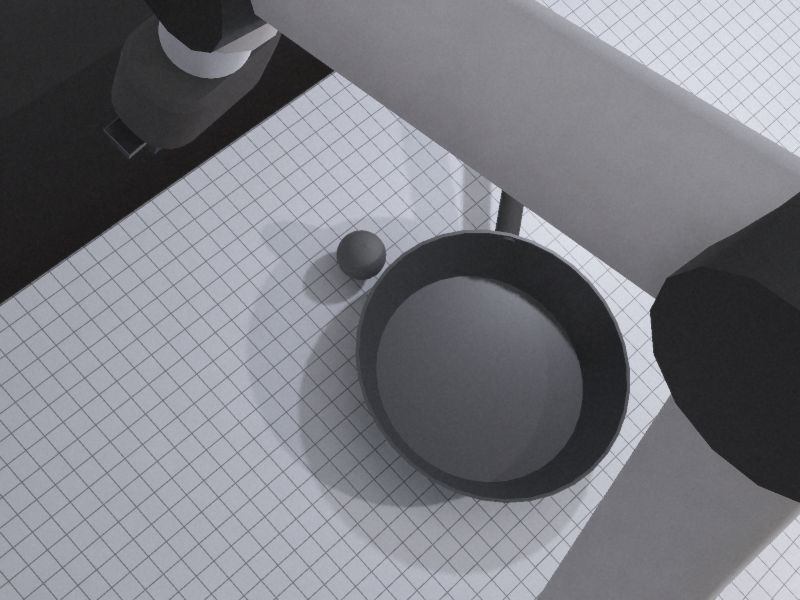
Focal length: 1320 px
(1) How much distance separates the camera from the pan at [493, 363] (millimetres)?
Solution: ~1141 millimetres
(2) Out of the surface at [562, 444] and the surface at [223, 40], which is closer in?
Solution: The surface at [223, 40]
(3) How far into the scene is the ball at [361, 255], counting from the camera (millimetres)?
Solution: ~1107 millimetres
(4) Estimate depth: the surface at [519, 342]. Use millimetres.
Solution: ~1155 millimetres
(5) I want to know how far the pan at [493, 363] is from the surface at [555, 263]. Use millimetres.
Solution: ~103 millimetres
